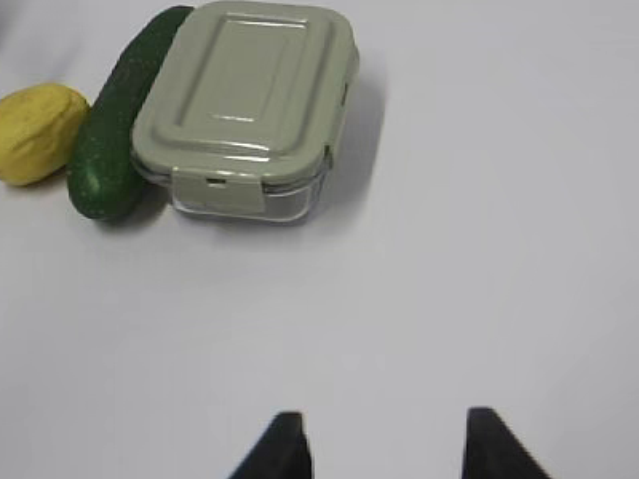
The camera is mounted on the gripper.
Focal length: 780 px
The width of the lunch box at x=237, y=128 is 10.7 centimeters.
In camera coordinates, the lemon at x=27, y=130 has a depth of 43.4 centimeters.
